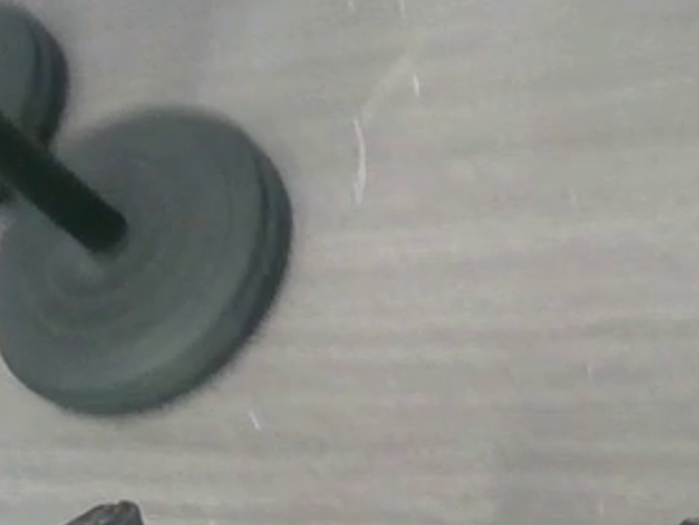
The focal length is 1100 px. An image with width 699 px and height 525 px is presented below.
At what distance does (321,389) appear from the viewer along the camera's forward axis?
333mm

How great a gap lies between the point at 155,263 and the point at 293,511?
9.4 cm

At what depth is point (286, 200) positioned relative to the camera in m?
0.370

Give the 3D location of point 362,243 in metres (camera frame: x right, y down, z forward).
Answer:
(0.005, -0.005, 0.352)

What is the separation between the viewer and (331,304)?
346 mm

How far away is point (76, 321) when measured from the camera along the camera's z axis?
0.360 metres

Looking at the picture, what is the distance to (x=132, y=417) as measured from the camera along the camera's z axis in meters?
0.356

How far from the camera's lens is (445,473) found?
30.4 cm

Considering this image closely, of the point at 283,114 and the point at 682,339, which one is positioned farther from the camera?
the point at 283,114

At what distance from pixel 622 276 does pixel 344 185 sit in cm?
10.0

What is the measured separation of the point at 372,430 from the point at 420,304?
0.042 metres

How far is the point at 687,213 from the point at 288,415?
0.132 m

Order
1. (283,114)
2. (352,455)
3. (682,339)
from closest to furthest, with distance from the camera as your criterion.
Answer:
(682,339) < (352,455) < (283,114)

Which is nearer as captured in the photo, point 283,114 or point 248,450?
point 248,450

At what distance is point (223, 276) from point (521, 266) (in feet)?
0.306

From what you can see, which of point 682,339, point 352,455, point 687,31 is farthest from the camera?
point 687,31

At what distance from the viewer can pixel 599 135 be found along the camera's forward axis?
0.336m

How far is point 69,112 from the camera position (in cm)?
43.4

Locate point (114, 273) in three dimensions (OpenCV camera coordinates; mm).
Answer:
(-75, 5, 360)

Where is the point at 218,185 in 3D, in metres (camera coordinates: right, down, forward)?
(-0.042, -0.024, 0.363)

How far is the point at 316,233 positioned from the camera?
1.186 ft

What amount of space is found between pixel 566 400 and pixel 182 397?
0.409 ft

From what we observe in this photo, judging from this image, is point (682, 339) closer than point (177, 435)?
Yes
